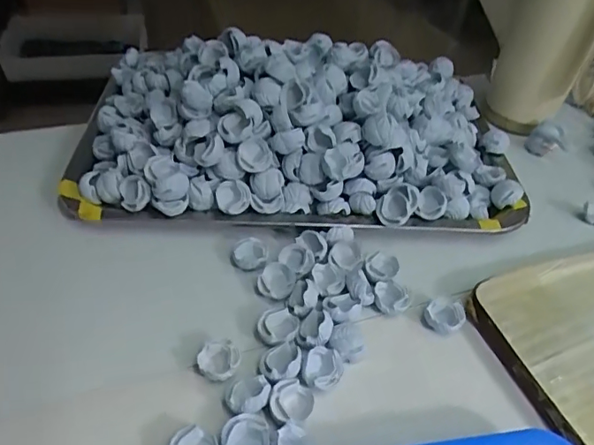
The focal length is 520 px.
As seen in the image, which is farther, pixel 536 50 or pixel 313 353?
pixel 536 50

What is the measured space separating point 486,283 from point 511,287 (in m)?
0.019

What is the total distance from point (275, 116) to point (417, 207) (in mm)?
121

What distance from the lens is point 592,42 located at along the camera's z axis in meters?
0.437

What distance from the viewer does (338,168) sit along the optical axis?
36.2 cm

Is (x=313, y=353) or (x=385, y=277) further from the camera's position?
(x=385, y=277)

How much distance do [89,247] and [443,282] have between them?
9.95 inches

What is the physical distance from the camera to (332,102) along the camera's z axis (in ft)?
1.280

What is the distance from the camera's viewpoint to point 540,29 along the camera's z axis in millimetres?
452

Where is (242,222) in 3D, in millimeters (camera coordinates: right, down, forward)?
(-39, 0, 370)

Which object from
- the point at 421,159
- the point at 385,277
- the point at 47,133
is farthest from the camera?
the point at 47,133

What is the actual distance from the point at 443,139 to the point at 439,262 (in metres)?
0.102

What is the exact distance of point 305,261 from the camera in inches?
13.72

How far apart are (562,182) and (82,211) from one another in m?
0.398

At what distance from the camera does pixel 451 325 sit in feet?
1.061

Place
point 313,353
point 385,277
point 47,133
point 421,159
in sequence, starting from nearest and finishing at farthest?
point 313,353
point 385,277
point 421,159
point 47,133

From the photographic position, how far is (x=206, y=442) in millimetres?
258

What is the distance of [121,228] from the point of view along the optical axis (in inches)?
14.46

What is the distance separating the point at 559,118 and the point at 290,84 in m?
0.302

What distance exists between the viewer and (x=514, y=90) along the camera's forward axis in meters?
0.498

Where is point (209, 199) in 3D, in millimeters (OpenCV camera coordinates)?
(-61, -16, 365)

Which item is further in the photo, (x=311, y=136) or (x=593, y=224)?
(x=593, y=224)

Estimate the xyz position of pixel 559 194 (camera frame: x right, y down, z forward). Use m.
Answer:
(0.228, -0.024, 0.452)
